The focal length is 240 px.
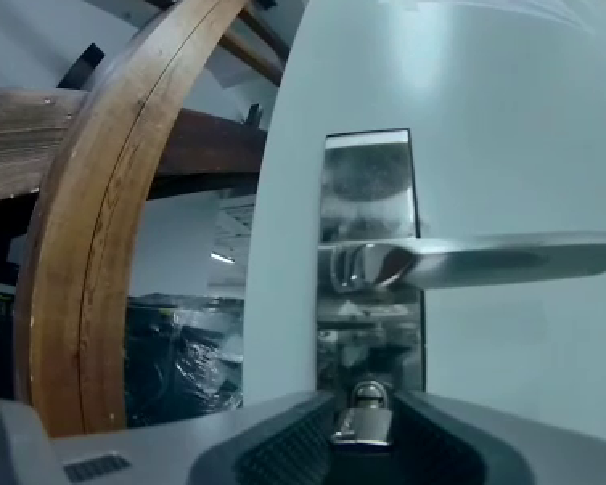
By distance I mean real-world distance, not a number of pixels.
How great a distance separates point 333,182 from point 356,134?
4.4 centimetres

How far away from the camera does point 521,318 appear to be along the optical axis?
9.7 cm

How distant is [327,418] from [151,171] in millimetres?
481

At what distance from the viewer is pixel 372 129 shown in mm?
171

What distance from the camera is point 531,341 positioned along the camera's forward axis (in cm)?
9.1

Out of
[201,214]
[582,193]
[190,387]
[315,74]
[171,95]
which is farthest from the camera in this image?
[201,214]

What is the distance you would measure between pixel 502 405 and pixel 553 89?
272mm

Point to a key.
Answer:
(360, 432)

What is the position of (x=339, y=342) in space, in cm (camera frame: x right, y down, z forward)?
(1.9, 5.6, 12.8)

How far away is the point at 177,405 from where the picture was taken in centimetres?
63.2

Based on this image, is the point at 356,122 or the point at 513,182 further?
the point at 356,122

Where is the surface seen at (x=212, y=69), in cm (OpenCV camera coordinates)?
(-110.8, -196.5, 256.1)

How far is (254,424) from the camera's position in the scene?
69 mm

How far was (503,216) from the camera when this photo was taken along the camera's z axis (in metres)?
0.119

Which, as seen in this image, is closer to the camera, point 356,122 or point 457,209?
point 457,209

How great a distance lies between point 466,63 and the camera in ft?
0.550

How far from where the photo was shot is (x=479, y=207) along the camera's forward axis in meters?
0.126

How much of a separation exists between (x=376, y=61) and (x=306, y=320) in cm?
23.6
